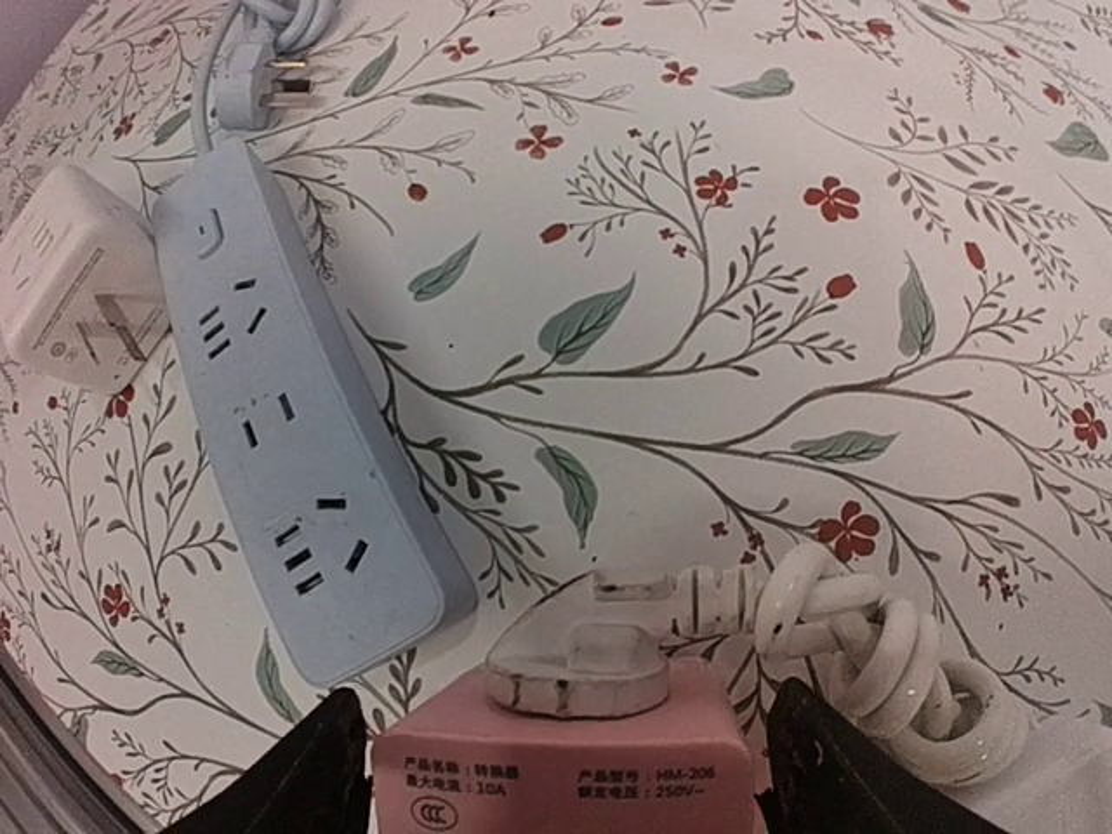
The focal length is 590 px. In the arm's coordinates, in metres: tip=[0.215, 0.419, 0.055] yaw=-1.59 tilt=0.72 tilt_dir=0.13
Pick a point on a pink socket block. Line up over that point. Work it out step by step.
Pink socket block: pixel (565, 774)
Going straight down, the gripper lands at: (565, 719)
Offset right in the image ≈ 0.003 m
Offset up in the image ≈ -0.004 m
Image right, in the arm's axes = (cos(yaw), sin(yaw)) = (cos(-1.59), sin(-1.59)) = (-0.019, -1.000)
Image up, in the arm's axes = (-sin(yaw), cos(yaw)) = (1.000, -0.019)
Move = offset right × image right + offset up × image up = 0.003 × (-0.019, -1.000) + (-0.004) × (1.000, -0.019) = (-0.004, -0.003) m
Goal = tip + move = (0.215, 0.419) + (-0.004, -0.003) = (0.211, 0.416) m
Length of the move = √((-0.004)² + (-0.003)²) = 0.005 m
Lined up already (within 0.02 m)? 0.005 < 0.02, so yes
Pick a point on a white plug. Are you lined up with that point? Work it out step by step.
White plug: pixel (582, 669)
Going straight down, the gripper lands at: (565, 719)
Offset right in the image ≈ 0.005 m
Offset up in the image ≈ 0.010 m
Image right, in the arm's axes = (cos(yaw), sin(yaw)) = (cos(-1.59), sin(-1.59)) = (-0.019, -1.000)
Image up, in the arm's axes = (-sin(yaw), cos(yaw)) = (1.000, -0.019)
Move = offset right × image right + offset up × image up = 0.005 × (-0.019, -1.000) + 0.010 × (1.000, -0.019) = (0.010, -0.005) m
Goal = tip + move = (0.215, 0.419) + (0.010, -0.005) = (0.225, 0.414) m
Length of the move = √(0.010² + (-0.005)²) = 0.011 m
Lined up (within 0.02 m)? 0.011 < 0.02, so yes
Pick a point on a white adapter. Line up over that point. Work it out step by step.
White adapter: pixel (72, 280)
Going straight down, the gripper lands at: (565, 719)
Offset right in the image ≈ -0.149 m
Offset up in the image ≈ 0.104 m
Image right, in the arm's axes = (cos(yaw), sin(yaw)) = (cos(-1.59), sin(-1.59)) = (-0.019, -1.000)
Image up, in the arm's axes = (-sin(yaw), cos(yaw)) = (1.000, -0.019)
Move = offset right × image right + offset up × image up = -0.149 × (-0.019, -1.000) + 0.104 × (1.000, -0.019) = (0.107, 0.147) m
Goal = tip + move = (0.215, 0.419) + (0.107, 0.147) = (0.322, 0.566) m
Length of the move = √(0.107² + 0.147²) = 0.182 m
Lined up already (within 0.02 m)? 0.182 ≥ 0.02, so no
